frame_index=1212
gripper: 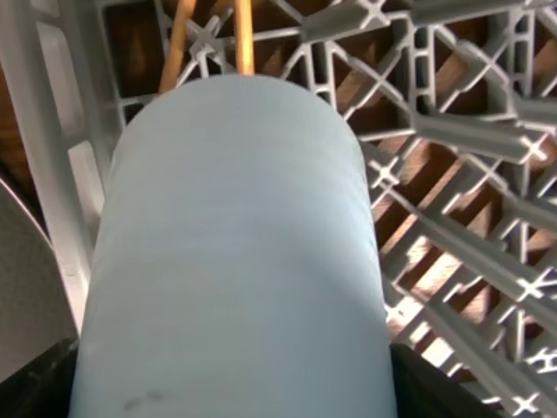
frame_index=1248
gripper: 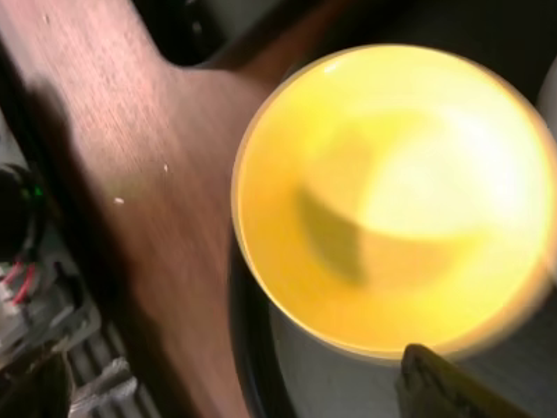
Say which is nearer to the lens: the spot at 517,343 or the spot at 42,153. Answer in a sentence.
Comparing the spot at 517,343 with the spot at 42,153, the nearer to the camera is the spot at 517,343.

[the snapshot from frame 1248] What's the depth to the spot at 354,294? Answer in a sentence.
Relative to the camera, the spot at 354,294 sits at a depth of 222 millimetres.

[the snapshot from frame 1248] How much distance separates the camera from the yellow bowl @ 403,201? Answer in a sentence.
The yellow bowl @ 403,201 appears at a camera distance of 220 millimetres.

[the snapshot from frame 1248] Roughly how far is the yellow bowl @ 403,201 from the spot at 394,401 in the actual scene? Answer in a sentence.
The distance separating the yellow bowl @ 403,201 and the spot at 394,401 is roughly 100 millimetres.

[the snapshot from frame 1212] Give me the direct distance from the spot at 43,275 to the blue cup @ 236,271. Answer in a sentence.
The actual distance between the spot at 43,275 and the blue cup @ 236,271 is close to 209 millimetres.

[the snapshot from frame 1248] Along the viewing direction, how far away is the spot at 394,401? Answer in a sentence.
From the lens, the spot at 394,401 is about 231 millimetres away.

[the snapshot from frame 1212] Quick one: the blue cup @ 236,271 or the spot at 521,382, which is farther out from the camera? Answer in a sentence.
For the spot at 521,382 versus the blue cup @ 236,271, the deeper object is the spot at 521,382.

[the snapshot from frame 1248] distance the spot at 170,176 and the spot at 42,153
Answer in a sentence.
From the spot at 170,176 to the spot at 42,153 it is 107 millimetres.

